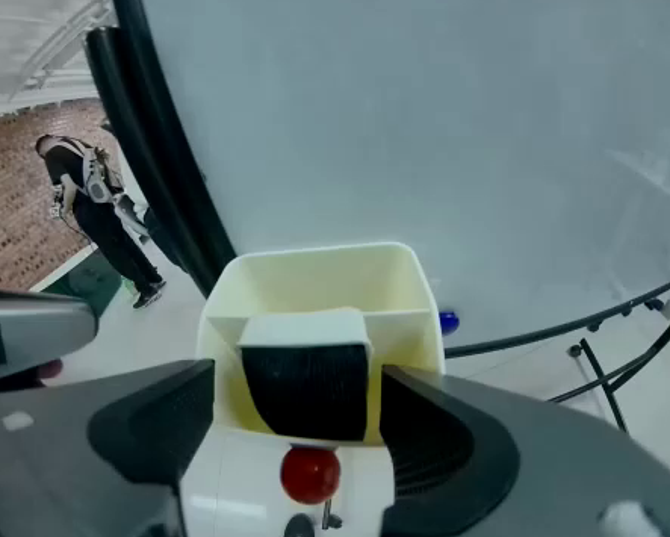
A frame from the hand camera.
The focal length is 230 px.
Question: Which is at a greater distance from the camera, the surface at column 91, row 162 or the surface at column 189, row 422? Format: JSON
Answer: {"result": "surface at column 91, row 162"}

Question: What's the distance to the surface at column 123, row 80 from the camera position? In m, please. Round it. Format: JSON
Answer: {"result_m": 0.07}

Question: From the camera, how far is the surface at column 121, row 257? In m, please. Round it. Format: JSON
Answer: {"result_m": 1.38}

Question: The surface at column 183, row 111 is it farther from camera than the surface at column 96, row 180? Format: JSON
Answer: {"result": false}

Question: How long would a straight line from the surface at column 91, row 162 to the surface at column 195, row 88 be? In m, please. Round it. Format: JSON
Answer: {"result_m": 1.88}

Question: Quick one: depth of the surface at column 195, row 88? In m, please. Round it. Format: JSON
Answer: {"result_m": 0.09}

